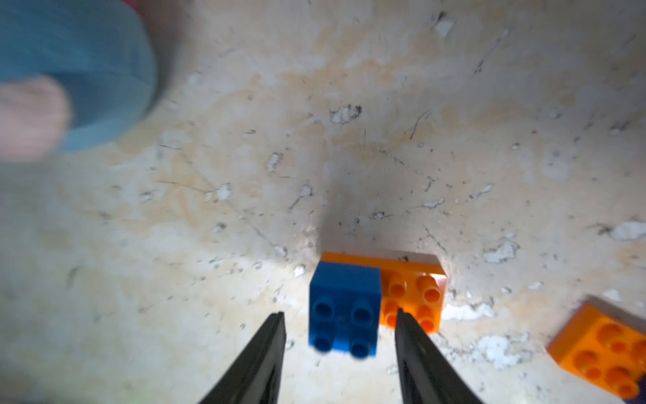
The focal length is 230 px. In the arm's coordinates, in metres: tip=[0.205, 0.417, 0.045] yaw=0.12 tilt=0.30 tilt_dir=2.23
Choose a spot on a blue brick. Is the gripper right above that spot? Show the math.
Blue brick: at (344, 311)
Spot straight below the gripper: (332, 327)
Gap right in the image ≈ 0.005 m
Gap up in the image ≈ 0.007 m
Image right, in the arm's axes = (cos(yaw), sin(yaw)) = (cos(0.12), sin(0.12)) = (0.993, 0.120)
Image up, in the arm's axes = (-sin(yaw), cos(yaw)) = (-0.120, 0.993)
Move = gap right × image right + gap up × image up = 0.005 × (0.993, 0.120) + 0.007 × (-0.120, 0.993) = (0.004, 0.008) m
New position = tip + move = (0.205, 0.417) + (0.004, 0.008) = (0.209, 0.425) m
Distance to move = √(0.004² + 0.008²) = 0.009 m
Lined up (within 0.02 m)? 0.009 < 0.02, so yes
